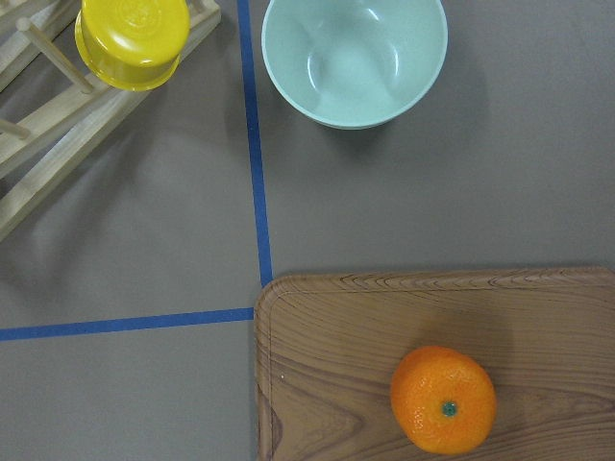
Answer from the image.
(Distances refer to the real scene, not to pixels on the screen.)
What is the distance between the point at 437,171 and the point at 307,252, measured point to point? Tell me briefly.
Just about 126 millimetres.
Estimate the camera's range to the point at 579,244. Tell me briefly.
About 355 millimetres.
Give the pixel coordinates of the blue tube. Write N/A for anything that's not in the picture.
N/A
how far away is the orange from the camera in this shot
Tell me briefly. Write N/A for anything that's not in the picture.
Around 292 millimetres.
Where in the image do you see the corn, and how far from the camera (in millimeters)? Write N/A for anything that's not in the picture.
N/A
